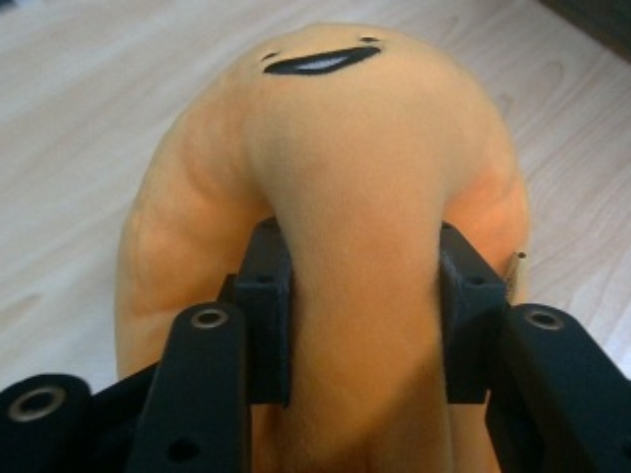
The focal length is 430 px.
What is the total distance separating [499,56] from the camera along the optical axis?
24.6 centimetres

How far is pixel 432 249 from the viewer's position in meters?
0.089

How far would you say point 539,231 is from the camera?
0.652 feet

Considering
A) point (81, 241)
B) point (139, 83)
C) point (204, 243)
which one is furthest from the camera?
point (139, 83)

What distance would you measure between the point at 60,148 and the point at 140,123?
0.145 ft

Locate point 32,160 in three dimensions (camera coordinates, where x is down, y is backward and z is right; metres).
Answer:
(-0.040, -0.223, -0.149)

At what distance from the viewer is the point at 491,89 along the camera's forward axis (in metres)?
0.236

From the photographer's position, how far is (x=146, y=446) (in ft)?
0.161

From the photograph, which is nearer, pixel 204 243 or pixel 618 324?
pixel 204 243

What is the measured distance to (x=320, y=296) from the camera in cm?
8.6

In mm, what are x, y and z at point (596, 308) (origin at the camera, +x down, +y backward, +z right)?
(31, -183, 120)

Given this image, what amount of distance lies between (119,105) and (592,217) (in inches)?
9.88

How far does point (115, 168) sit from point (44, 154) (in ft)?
0.137

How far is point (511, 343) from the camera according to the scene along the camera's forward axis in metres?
0.071

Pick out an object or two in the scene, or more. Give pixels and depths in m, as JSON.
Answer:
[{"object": "orange plush toy", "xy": [338, 178], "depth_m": 0.089}]

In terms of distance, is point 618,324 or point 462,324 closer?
point 462,324

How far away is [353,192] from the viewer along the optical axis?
0.288 feet
